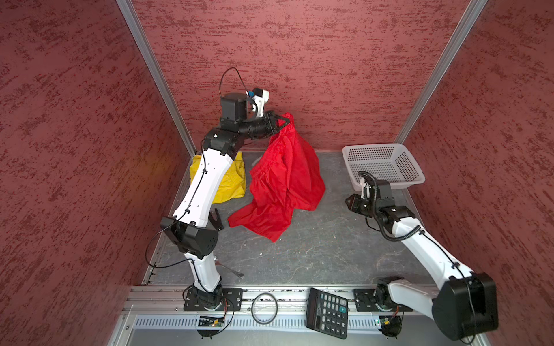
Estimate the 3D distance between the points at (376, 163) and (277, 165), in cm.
68.4
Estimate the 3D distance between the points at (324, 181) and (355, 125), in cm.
34.8
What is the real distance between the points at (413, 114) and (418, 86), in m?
0.14
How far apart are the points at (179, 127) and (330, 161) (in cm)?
84.8
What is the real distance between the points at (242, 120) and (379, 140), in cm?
93.6
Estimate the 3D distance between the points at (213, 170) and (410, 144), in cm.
106.5
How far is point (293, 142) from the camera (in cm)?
74.7
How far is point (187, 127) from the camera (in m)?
1.14
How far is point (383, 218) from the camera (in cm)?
60.0
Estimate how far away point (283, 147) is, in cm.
76.7
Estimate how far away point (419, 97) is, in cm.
99.9
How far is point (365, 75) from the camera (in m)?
0.92
